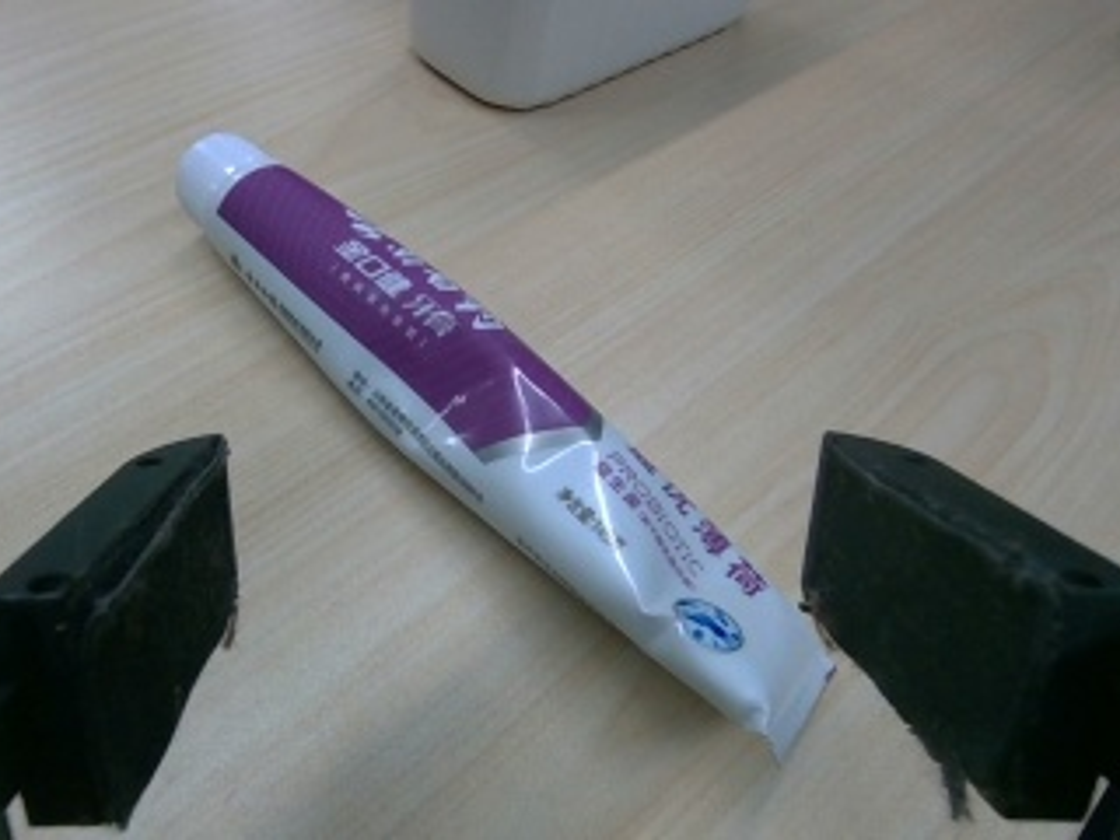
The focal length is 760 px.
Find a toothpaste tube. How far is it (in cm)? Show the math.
Position in the image: (453, 390)
Opposite edges: (186, 159), (816, 699)
Span in the image = √((816 − 186)² + (699 − 159)²) = 830 px
Real span ≈ 19.4 cm
Distance from the camera = focal length × real span ÷ span in the image = 760 × 19.4 ÷ 830 = 17.8 cm
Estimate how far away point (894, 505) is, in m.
0.08
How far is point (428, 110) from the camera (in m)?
0.27
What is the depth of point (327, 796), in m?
0.14
